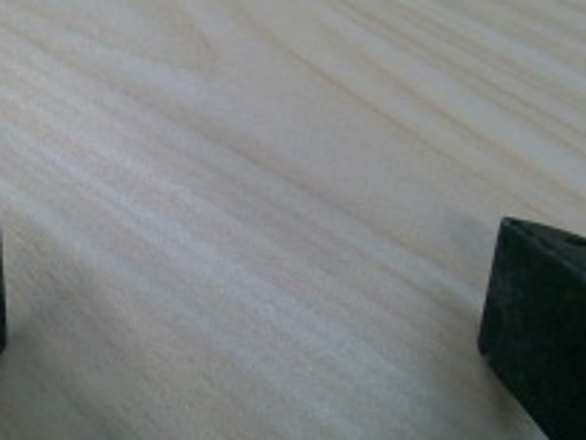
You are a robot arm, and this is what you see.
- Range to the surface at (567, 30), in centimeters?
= 15
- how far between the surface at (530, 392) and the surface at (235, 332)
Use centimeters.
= 4
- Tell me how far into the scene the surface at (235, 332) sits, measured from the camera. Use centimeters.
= 11
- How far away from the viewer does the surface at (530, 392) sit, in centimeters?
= 9
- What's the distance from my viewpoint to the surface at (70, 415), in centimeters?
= 9
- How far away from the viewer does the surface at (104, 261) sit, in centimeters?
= 11
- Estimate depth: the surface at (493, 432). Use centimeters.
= 11
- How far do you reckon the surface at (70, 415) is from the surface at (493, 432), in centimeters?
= 7
